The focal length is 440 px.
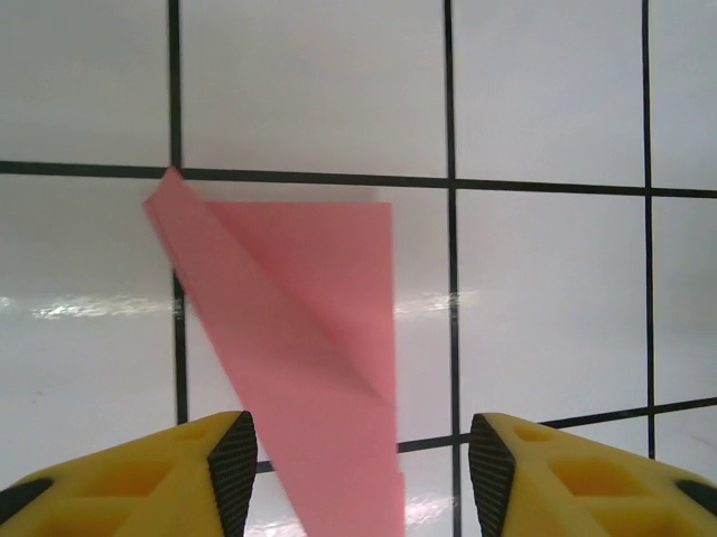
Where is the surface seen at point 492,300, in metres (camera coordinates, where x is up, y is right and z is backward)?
(-0.012, 0.054, -0.177)

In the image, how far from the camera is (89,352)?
137 mm

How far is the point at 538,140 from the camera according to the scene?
0.18 metres

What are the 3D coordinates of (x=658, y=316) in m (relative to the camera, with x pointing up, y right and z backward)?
(-0.021, 0.139, -0.202)

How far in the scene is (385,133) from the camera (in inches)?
6.45

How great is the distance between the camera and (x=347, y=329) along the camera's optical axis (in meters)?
0.16

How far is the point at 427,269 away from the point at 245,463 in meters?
0.10

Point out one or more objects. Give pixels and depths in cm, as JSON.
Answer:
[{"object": "plane", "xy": [303, 336], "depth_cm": 15.4}]

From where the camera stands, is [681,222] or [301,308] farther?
[681,222]

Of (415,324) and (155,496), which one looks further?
(415,324)

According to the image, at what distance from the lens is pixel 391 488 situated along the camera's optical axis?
165mm

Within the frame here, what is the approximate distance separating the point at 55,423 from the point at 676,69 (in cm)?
28.8

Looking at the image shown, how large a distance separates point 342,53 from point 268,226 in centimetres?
6.9

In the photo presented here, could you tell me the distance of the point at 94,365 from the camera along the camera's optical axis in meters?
0.14

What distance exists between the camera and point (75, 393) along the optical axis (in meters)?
0.14

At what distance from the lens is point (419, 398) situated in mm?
168

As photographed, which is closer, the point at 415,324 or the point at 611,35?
the point at 415,324

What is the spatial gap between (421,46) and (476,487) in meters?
0.15
